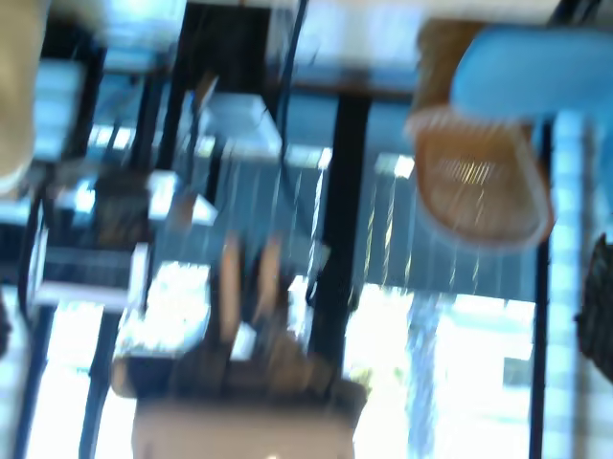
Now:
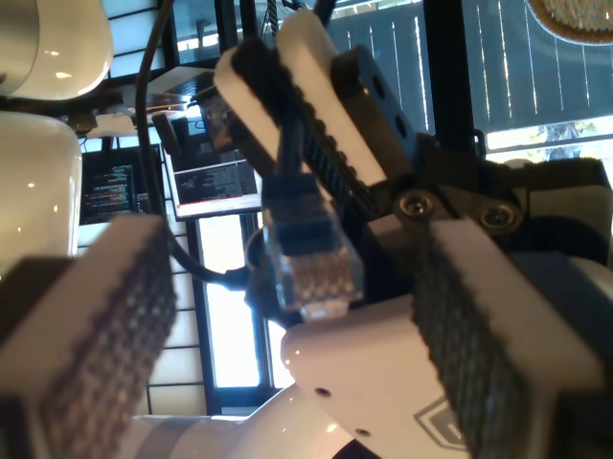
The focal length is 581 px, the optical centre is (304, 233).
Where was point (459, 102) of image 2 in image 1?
[343, 257]
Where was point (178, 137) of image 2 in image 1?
[63, 223]
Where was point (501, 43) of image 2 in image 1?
[389, 213]
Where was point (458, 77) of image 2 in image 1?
[347, 235]
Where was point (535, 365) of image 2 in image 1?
on the gripper
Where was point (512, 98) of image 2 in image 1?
[389, 264]
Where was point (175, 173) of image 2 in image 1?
[47, 252]
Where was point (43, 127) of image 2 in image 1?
out of view
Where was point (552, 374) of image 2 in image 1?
on the gripper
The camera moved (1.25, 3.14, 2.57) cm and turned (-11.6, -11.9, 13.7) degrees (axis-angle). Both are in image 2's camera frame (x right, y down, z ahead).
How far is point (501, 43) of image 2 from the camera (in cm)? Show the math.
Same point in image 1: (389, 213)
Lens distortion: small
Corrected for the turn = (389, 213) rotated by (11.6, 11.9, -13.7) degrees = (499, 52)
Parallax in y = 52 - 43 = 9 px, too small to triangulate
Depth ≈ 317.6 cm
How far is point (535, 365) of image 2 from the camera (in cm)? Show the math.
Same point in image 1: it moves with the camera, so can't triangulate
Depth ≈ 7.0 cm
